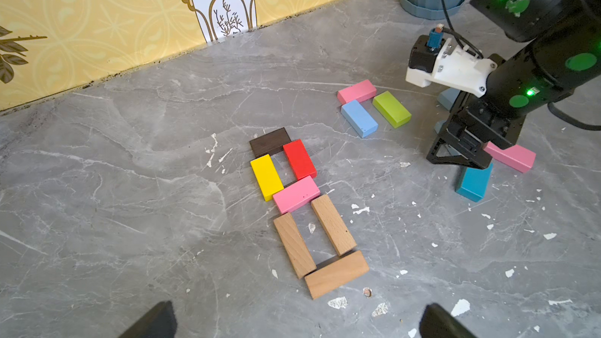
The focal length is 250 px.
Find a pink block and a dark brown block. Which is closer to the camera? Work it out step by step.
Pink block: at (360, 91), depth ≈ 42.8 cm
Dark brown block: at (269, 143), depth ≈ 38.6 cm
Comparison: 38.6 < 42.8
Answer: dark brown block
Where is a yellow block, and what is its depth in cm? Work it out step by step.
Position in the image: (264, 170)
Edge pixels: (259, 157), (274, 194)
Span in the image = √((274 − 259)² + (194 − 157)²) = 40 px
Actual span ≈ 5.8 cm
Depth = focal length × actual span ÷ span in the image = 250 × 5.8 ÷ 40 = 36.2 cm
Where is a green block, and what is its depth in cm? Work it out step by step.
Position in the image: (390, 107)
Edge pixels: (378, 95), (404, 123)
Span in the image = √((404 − 378)² + (123 − 95)²) = 38 px
Actual span ≈ 6.2 cm
Depth = focal length × actual span ÷ span in the image = 250 × 6.2 ÷ 38 = 40.8 cm
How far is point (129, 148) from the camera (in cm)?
41.1
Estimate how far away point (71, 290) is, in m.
0.313
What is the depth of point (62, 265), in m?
0.327
